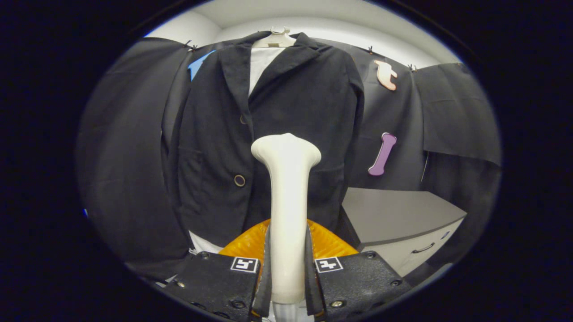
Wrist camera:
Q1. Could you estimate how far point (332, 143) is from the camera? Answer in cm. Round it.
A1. 25 cm

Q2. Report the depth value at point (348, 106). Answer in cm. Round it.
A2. 25 cm

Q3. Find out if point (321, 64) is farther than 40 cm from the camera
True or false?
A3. false

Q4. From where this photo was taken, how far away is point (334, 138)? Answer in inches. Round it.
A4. 10 in

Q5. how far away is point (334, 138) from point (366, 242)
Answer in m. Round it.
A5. 0.22 m

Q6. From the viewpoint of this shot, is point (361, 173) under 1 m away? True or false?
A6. true

